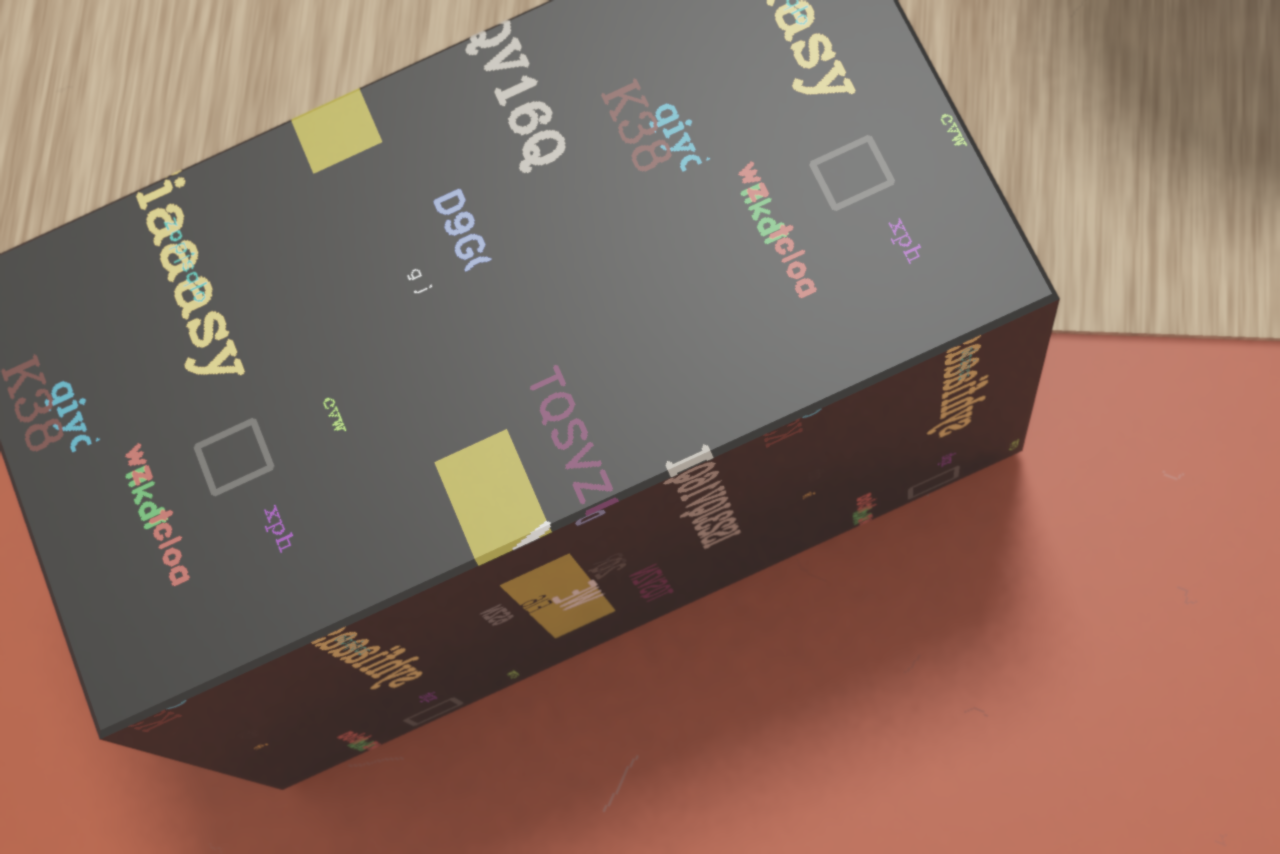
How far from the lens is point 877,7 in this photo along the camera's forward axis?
24.8cm

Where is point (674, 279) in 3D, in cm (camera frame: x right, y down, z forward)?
(0.4, -1.8, 24.1)

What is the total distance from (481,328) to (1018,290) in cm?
6.7

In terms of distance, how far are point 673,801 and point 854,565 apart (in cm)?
4.7

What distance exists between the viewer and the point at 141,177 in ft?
1.11

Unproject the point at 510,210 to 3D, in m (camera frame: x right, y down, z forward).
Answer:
(-0.017, -0.028, 0.247)

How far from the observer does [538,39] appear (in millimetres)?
253

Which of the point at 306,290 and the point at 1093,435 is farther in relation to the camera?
the point at 1093,435

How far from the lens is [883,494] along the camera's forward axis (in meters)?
0.29

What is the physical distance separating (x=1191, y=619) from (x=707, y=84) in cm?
11.7

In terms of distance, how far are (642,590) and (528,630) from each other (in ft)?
0.06

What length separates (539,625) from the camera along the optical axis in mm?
277

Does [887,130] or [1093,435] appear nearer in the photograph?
[887,130]

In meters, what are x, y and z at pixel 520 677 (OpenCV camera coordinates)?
(-0.019, 0.039, 0.304)

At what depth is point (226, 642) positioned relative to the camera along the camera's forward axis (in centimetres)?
23.6

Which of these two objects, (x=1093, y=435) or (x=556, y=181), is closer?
(x=556, y=181)

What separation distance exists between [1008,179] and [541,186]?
10.3 cm

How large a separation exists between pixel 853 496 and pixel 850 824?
52 mm

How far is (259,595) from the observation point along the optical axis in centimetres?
23.7

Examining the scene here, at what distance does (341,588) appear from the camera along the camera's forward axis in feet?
0.78

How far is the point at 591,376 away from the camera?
0.786 ft
